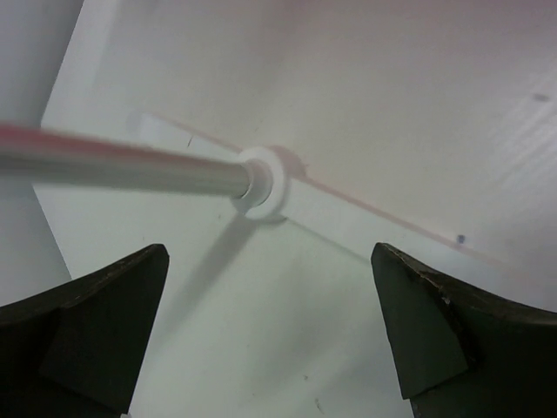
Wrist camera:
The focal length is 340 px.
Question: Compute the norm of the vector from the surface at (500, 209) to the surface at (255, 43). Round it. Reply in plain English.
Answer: From the surface at (500, 209) to the surface at (255, 43) it is 22 centimeters.

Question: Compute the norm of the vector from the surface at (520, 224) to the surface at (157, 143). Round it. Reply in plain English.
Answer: From the surface at (520, 224) to the surface at (157, 143) it is 30 centimeters.

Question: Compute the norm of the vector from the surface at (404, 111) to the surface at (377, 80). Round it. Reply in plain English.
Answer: From the surface at (404, 111) to the surface at (377, 80) it is 3 centimeters.

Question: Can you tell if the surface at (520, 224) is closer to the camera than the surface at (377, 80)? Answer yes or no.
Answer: yes

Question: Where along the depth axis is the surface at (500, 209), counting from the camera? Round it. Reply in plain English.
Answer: The estimated depth of the surface at (500, 209) from the camera is 19 centimeters.

